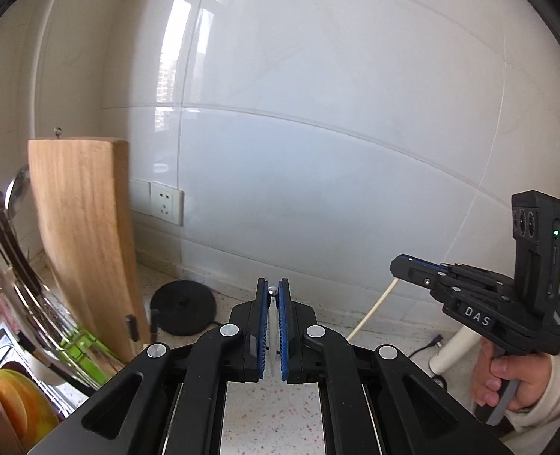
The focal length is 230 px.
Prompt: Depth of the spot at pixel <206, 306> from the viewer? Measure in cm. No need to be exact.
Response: Depth: 50 centimetres.

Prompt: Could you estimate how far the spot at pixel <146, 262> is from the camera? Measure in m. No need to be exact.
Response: Approximately 0.57 metres.

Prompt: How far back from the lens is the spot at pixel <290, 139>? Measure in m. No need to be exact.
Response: Depth: 0.37 metres.

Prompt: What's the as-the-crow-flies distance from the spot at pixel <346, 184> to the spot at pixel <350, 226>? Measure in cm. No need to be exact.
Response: ~8 centimetres

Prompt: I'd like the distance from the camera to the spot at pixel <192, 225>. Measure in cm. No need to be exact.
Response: Close to 50 centimetres.

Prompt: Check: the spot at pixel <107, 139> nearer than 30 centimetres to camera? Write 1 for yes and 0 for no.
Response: 1

